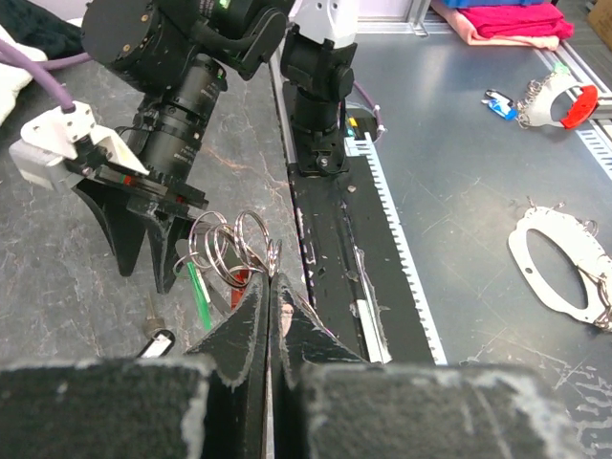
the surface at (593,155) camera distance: 65.2 centimeters
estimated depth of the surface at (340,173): 56.8 centimeters
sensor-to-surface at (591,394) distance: 43.3 centimeters
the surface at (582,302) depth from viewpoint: 49.6 centimeters
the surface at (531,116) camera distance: 67.3 centimeters
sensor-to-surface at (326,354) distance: 8.1 centimeters
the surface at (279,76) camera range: 68.1 centimeters
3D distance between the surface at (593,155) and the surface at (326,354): 72.7 centimeters
